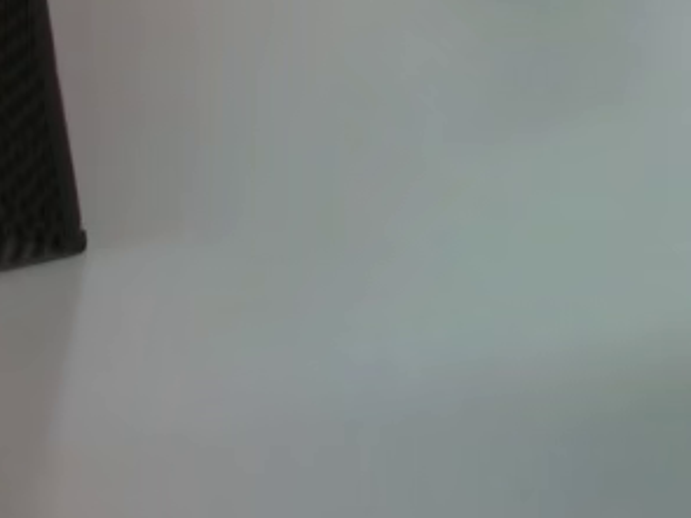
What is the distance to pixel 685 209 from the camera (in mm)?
198

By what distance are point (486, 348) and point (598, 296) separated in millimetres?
18

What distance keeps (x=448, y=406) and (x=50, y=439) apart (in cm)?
6.0

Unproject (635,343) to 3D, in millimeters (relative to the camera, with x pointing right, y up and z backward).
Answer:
(41, -12, -198)

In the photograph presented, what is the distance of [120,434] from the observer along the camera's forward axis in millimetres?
215

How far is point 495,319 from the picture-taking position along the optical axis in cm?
20.3

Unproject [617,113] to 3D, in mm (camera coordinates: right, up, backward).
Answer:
(39, 21, -202)

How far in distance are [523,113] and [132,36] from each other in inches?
2.40

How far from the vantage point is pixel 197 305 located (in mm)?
214

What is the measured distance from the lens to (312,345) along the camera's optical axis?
209mm

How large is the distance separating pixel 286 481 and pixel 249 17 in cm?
6.9

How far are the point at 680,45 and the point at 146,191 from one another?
82mm

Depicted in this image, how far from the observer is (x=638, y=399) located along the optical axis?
0.197 m

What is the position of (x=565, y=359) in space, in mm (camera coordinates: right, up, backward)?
(31, -14, -200)

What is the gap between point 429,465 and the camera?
203 mm

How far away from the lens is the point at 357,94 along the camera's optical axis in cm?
21.1

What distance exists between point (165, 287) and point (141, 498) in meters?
0.031

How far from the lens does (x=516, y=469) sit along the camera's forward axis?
0.658 feet
